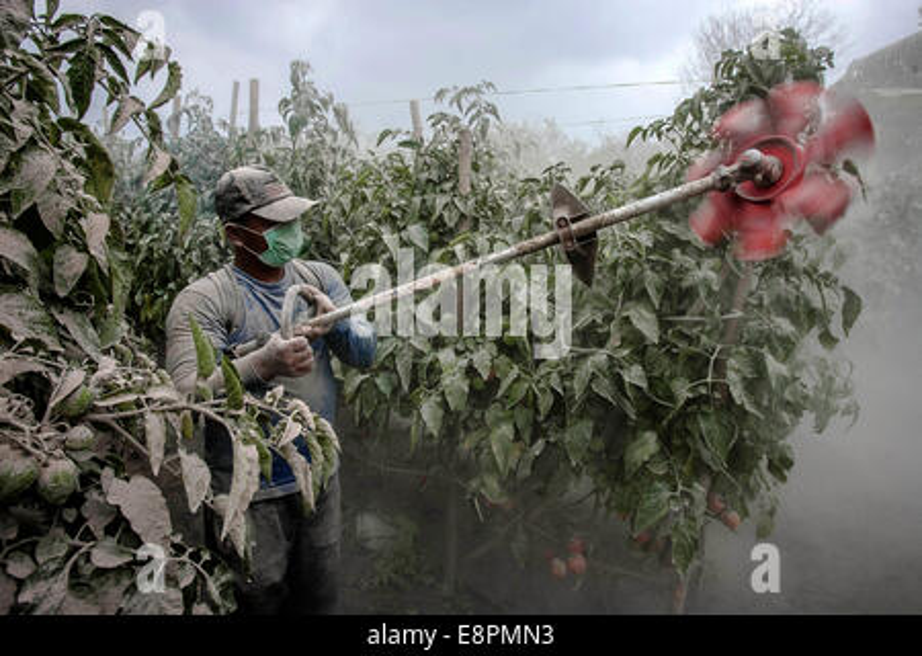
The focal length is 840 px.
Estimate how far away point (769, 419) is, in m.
2.43
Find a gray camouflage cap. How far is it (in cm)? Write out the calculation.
Pixel: (257, 195)
Edge pixels: (216, 187), (316, 203)
Apparent size = sqrt((316 - 216)**2 + (203 - 187)**2) = 101 px
Real size ~ 25.2 cm
Depth = focal length * real size / apparent size = 840 * 25.2 / 101 = 209.6 cm
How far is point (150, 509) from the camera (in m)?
1.22
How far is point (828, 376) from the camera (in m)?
2.52
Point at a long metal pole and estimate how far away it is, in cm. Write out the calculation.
Pixel: (552, 236)
Edge pixels: (240, 351), (769, 158)
Apparent size = sqrt((769 - 240)**2 + (351 - 158)**2) = 563 px
Real size ~ 114.3 cm
Depth = focal length * real size / apparent size = 840 * 114.3 / 563 = 170.5 cm
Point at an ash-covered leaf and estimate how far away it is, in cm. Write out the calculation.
Pixel: (242, 484)
Edge pixels: (224, 538), (250, 445)
Apparent size = sqrt((250 - 224)**2 + (538 - 445)**2) = 97 px
Real size ~ 13.6 cm
Depth = focal length * real size / apparent size = 840 * 13.6 / 97 = 117.8 cm
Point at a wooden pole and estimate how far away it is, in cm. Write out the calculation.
Pixel: (466, 218)
Edge pixels: (459, 335), (466, 128)
Apparent size = sqrt((466 - 459)**2 + (335 - 128)**2) = 207 px
Real size ~ 66.8 cm
Depth = focal length * real size / apparent size = 840 * 66.8 / 207 = 271.1 cm
